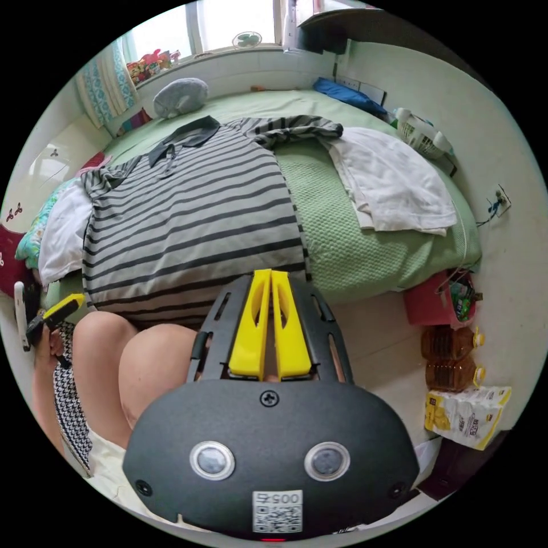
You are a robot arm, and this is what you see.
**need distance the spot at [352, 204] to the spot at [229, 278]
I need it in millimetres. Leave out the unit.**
240

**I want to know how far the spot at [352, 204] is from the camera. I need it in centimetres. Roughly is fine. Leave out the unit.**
24

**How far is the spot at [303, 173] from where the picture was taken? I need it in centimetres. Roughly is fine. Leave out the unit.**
26

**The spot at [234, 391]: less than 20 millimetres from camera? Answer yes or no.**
No.

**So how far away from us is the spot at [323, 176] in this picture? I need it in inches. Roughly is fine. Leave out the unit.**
11

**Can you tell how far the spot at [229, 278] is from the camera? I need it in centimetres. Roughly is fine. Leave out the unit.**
22

